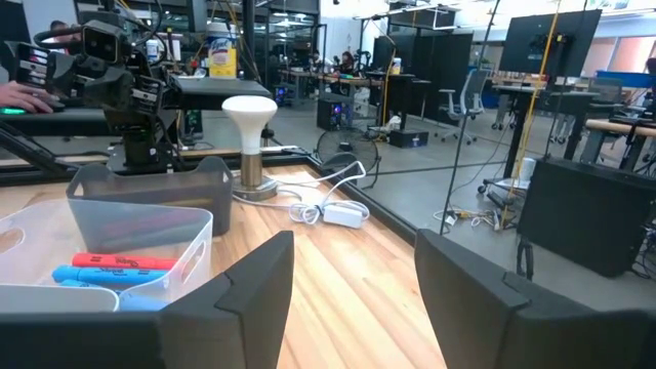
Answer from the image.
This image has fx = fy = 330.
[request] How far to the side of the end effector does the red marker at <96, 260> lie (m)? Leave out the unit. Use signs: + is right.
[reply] -0.270
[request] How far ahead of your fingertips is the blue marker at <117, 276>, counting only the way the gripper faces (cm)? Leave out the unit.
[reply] 20.0
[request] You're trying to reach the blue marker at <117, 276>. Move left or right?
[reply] left
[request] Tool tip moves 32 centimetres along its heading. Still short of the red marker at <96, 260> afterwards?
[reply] no
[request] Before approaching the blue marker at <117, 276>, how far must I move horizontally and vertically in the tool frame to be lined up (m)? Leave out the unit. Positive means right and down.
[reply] [-0.234, 0.158]
